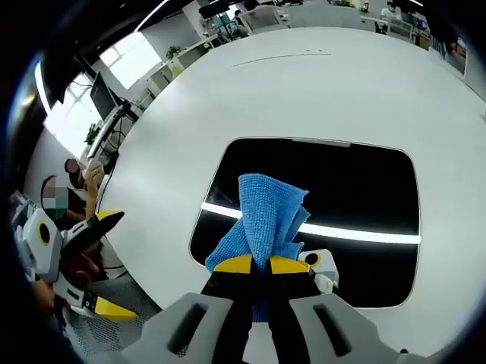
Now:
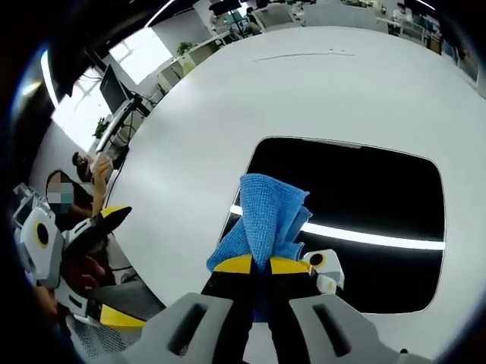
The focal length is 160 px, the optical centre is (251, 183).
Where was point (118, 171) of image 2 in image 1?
[109, 175]
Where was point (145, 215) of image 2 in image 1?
[136, 218]
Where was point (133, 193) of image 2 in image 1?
[124, 197]
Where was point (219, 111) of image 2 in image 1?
[204, 114]
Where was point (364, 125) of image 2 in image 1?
[343, 121]
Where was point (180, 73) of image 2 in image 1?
[169, 78]
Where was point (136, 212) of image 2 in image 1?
[128, 216]
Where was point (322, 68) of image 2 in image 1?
[304, 68]
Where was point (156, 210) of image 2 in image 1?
[145, 211]
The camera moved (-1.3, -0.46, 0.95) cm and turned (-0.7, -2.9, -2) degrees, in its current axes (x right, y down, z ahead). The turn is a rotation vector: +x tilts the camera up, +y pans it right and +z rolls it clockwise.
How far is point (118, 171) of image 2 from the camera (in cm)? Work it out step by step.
Same point in image 1: (109, 175)
Lens distortion: too large to triangulate
Depth ≈ 41.8 cm
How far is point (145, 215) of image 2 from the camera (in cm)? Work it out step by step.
Same point in image 1: (136, 218)
Lens distortion: too large to triangulate
Depth ≈ 23.0 cm
